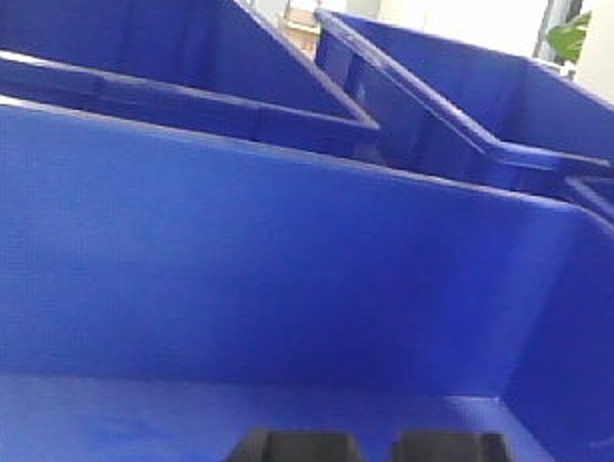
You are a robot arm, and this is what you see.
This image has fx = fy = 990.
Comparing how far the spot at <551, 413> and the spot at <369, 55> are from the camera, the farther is the spot at <369, 55>.
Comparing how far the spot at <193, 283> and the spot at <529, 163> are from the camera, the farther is the spot at <529, 163>.
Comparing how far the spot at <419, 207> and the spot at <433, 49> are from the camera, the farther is the spot at <433, 49>.
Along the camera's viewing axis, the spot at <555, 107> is 1.18 meters out.
